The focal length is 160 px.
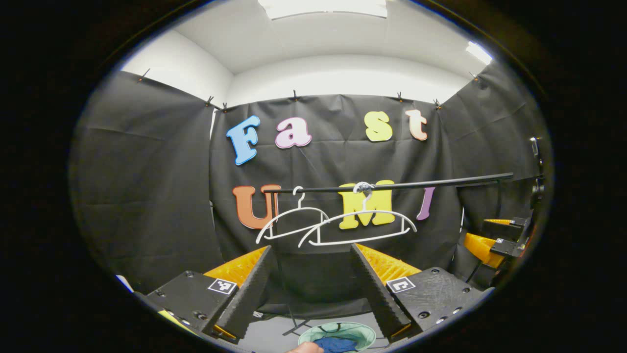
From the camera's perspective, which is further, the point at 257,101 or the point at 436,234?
the point at 257,101

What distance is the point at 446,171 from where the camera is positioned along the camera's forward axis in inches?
27.31

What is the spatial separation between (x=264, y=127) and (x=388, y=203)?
901mm

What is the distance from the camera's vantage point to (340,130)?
0.876 meters

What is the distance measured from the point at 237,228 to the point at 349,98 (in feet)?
3.854

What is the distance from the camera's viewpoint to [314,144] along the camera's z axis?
2.857 ft

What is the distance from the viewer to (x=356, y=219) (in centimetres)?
81.1

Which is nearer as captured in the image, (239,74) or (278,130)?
(278,130)

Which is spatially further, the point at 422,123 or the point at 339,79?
the point at 339,79

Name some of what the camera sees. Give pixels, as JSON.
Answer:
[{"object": "black rail", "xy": [416, 184]}]

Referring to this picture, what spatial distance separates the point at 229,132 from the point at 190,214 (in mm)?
629

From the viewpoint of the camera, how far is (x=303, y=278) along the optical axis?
77.7 centimetres

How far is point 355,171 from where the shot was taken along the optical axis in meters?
0.846

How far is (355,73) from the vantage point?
53.68 inches

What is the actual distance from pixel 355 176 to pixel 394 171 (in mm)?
238

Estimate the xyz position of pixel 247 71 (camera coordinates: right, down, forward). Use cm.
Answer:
(-92.4, -177.7, 158.9)

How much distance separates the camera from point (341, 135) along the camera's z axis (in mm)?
872

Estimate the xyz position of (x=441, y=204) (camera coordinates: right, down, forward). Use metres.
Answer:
(0.840, 0.178, 0.748)
